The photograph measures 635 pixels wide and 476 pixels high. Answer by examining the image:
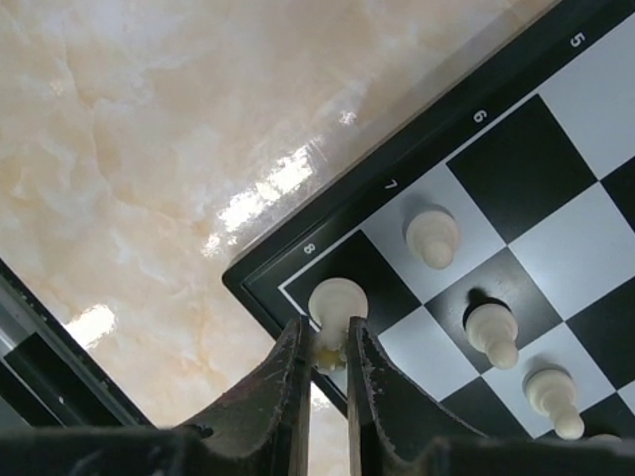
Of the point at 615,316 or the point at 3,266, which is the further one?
the point at 3,266

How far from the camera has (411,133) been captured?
0.152m

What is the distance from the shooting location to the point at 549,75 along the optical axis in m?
0.143

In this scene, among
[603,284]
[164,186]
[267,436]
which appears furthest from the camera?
[164,186]

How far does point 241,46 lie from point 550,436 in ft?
0.537

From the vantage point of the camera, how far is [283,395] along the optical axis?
8.8cm

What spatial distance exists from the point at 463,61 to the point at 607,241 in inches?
2.74

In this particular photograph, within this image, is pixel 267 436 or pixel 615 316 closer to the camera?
pixel 267 436

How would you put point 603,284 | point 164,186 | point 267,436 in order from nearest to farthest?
point 267,436, point 603,284, point 164,186

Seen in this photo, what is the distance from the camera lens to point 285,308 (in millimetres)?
172

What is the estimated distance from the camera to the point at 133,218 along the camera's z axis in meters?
0.187

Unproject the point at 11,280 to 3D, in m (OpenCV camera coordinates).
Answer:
(-0.114, 0.016, 0.201)

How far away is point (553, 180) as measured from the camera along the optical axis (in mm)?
150

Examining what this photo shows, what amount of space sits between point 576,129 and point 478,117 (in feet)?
0.091

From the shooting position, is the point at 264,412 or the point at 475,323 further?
the point at 475,323

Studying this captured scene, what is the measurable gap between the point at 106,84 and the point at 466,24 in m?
0.115

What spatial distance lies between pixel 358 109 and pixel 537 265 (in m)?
0.074

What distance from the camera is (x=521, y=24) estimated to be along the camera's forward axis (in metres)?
0.155

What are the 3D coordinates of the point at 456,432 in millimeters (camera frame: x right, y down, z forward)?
(20, 27, 72)

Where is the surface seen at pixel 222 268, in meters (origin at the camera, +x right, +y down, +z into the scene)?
(-0.033, 0.011, 0.188)

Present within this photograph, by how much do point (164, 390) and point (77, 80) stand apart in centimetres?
11.6

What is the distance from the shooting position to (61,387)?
0.692ft

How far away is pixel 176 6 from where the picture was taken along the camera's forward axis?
0.166 meters
